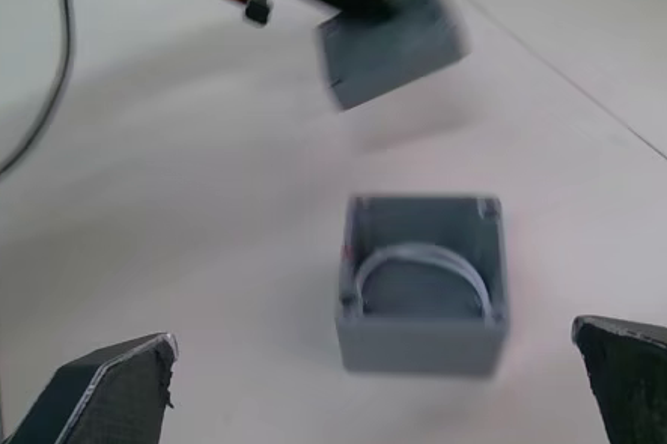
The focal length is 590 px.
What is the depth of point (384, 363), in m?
0.261
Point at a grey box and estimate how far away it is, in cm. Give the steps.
Position in the image: (374, 57)
Opposite edges: (327, 70), (450, 14)
Span in the image = √((450 − 327)² + (70 − 14)²) = 135 px
Real span ≈ 7.0 cm
Depth = focal length × real span / span in the image = 590 × 7.0 / 135 = 30.6 cm
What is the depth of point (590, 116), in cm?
37.4
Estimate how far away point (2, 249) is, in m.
0.344
